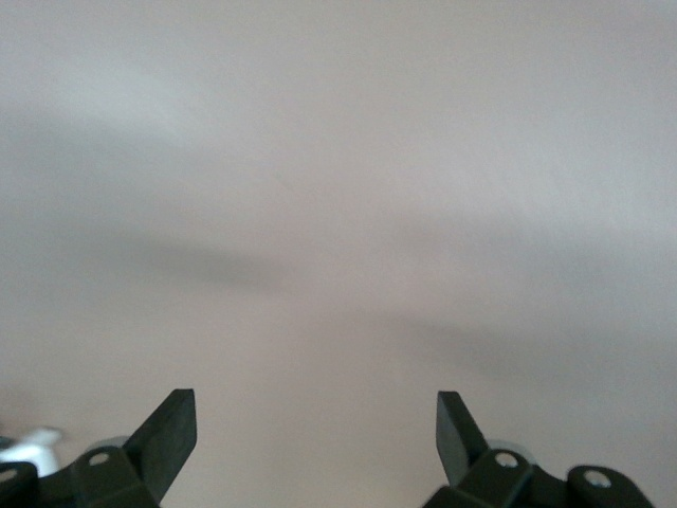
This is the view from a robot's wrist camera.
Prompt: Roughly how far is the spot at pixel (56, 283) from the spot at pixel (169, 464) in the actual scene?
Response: 28.1 cm.

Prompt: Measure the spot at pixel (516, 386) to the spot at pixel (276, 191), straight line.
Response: 26.7 cm.

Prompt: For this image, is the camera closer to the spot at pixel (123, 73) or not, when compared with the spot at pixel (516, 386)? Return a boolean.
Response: True

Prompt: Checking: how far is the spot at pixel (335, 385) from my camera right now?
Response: 35.8 cm.

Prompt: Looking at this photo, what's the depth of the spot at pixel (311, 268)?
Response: 33.5 cm.

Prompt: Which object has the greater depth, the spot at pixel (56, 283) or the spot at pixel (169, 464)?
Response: The spot at pixel (56, 283).

